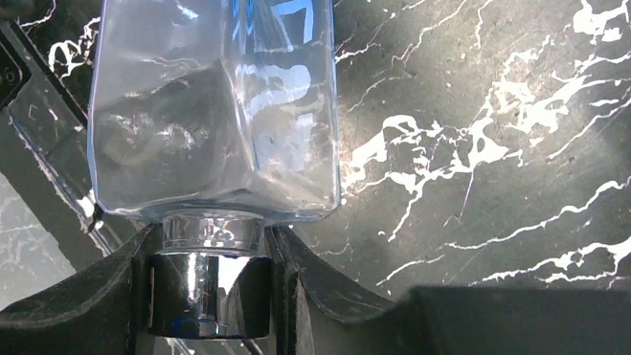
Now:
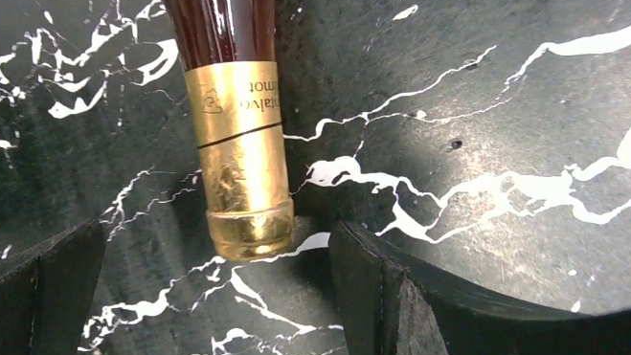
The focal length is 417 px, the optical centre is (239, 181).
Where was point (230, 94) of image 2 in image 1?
out of view
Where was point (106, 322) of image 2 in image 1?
[88, 37]
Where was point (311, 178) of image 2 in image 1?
out of view
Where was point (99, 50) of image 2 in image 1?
out of view
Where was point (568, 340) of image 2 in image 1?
on the gripper
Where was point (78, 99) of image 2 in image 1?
out of view
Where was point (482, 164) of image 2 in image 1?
out of view
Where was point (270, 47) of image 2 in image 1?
out of view
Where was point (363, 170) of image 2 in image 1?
out of view
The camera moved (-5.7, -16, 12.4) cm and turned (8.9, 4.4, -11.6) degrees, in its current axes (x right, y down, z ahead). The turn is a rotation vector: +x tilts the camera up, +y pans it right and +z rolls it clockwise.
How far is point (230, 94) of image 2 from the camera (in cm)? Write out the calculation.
In image 1: out of view, so can't triangulate
Depth by eye ~ 12.3 cm
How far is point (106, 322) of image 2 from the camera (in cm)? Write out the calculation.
In image 1: (88, 37)
Lens distortion: small
Corrected for the turn = (88, 37) rotated by (-8.9, -4.4, 11.6) degrees = (84, 73)
Parallax in y = 73 - 322 = -249 px
Pixels from centre = 73 - 181 = -108 px
Depth = (focal length * move down - pixels from centre * move ahead) / parallax = (417 * (-16) - (-108) * 12.4) / (-249) = (-6672 - (-1339.2)) / (-249) = -5332.8 / (-249) = 21.4 cm
